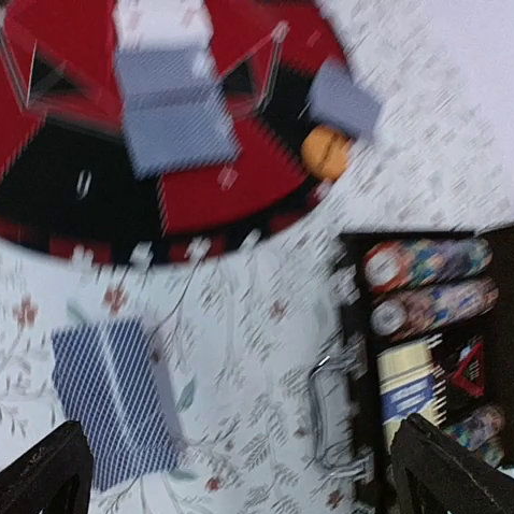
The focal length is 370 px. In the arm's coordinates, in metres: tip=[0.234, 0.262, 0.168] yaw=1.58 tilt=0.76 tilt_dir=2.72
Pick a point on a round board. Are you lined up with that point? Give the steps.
Round board: pixel (12, 106)
Spot straight below the gripper: (156, 384)
Offset right in the image ≈ -0.128 m
Offset up in the image ≈ 0.200 m
Image right, in the arm's axes = (cos(yaw), sin(yaw)) = (cos(1.58), sin(1.58)) = (-0.009, 1.000)
Image up, in the arm's axes = (-sin(yaw), cos(yaw)) = (-1.000, -0.009)
Move = offset right × image right + offset up × image up = -0.128 × (-0.009, 1.000) + 0.200 × (-1.000, -0.009) = (-0.199, -0.130) m
Target = tip + move = (0.234, 0.262) + (-0.199, -0.130) = (0.035, 0.132) m
Length of the move = √((-0.199)² + (-0.130)²) = 0.238 m
Lined up (within 0.02 m)? 0.238 ≥ 0.02, so no
